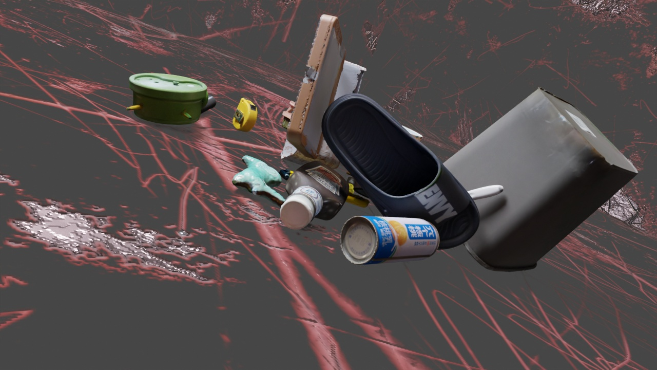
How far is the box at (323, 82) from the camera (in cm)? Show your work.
Endpoints: (337, 17), (296, 162)
True size ≈ 23.4 cm
Size in the image = √((337 − 296)² + (162 − 17)²) = 151 px
Focal length ≈ 470 px
Distance from the camera = focal length × true size ÷ size in the image = 470 × 23.4 ÷ 151 = 72.8 cm
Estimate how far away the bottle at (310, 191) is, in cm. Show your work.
Endpoints: (285, 189), (348, 189)
True size ≈ 8.2 cm
Size in the image = 348 − 285 = 63 px
Distance from the camera = focal length × true size ÷ size in the image = 470 × 8.2 ÷ 63 = 61.2 cm
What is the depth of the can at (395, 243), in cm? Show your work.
Endpoints: (340, 240), (439, 240)
True size ≈ 11.7 cm
Size in the image = 439 − 340 = 99 px
Distance from the camera = focal length × true size ÷ size in the image = 470 × 11.7 ÷ 99 = 55.5 cm
